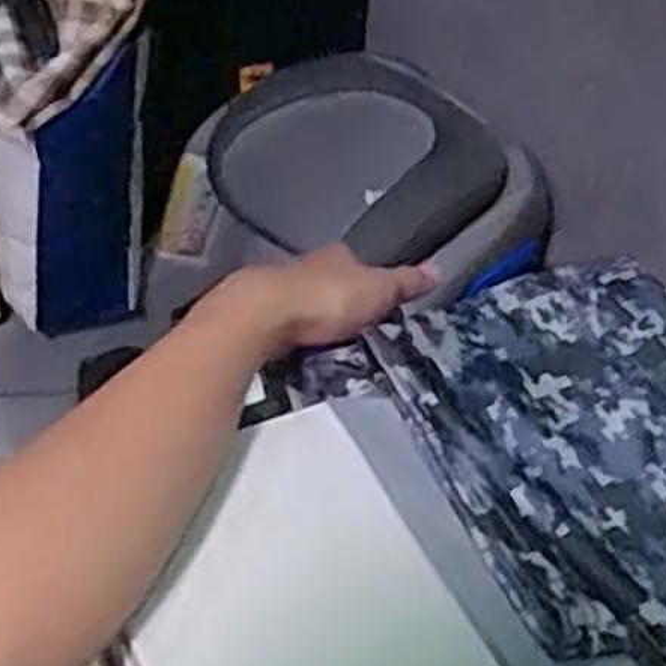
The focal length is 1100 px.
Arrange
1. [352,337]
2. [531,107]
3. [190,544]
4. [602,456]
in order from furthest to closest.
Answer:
[531,107] → [352,337] → [602,456] → [190,544]

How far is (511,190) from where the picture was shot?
1067mm

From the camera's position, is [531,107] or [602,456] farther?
[531,107]

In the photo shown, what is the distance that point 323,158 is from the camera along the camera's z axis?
4.214 feet

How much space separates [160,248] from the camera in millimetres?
1312

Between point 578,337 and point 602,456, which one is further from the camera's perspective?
point 578,337

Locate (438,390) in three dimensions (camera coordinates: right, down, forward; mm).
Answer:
(51, 27, 529)

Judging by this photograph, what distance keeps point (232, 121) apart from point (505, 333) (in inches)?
29.94

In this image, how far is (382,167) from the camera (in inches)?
51.70

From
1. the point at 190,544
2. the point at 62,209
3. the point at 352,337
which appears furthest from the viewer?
the point at 62,209

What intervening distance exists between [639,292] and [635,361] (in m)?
0.060

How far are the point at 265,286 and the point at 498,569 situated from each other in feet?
0.569

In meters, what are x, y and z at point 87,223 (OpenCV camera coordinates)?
(-0.279, -0.126, 1.263)

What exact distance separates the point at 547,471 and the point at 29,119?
0.726 m

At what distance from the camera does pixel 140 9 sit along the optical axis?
3.543 ft

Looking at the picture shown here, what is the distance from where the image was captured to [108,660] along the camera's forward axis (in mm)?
448

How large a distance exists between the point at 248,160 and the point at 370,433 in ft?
2.564

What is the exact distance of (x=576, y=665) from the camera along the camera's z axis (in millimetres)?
437

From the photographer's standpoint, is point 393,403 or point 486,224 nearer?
point 393,403

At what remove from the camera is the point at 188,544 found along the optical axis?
0.465 metres

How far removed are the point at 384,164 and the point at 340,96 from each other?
11.4cm

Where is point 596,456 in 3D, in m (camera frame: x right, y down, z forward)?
(0.124, 0.058, 0.516)

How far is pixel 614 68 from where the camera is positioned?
99.2cm
